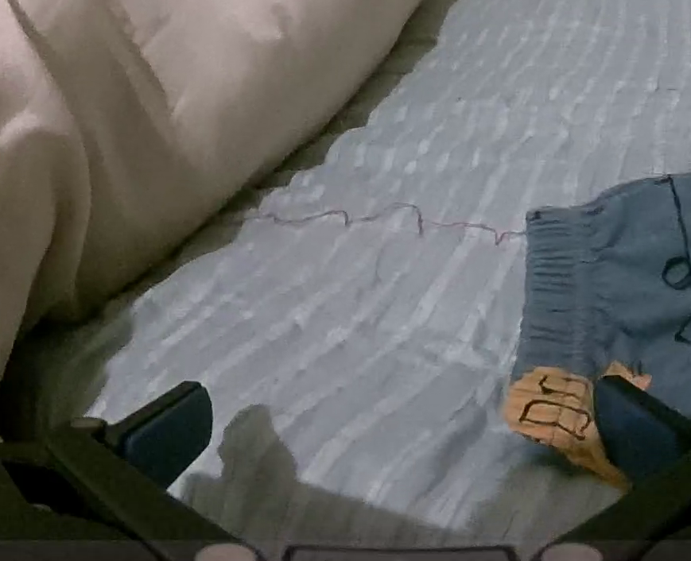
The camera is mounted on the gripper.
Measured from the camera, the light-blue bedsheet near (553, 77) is 13.5 inches away.
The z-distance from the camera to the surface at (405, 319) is 8.2 inches.
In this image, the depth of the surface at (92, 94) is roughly 8.8 inches.
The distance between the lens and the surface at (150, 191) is 10.1 inches.
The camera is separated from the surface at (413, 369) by 7.2 inches.
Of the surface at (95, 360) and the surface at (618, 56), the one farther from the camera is the surface at (618, 56).
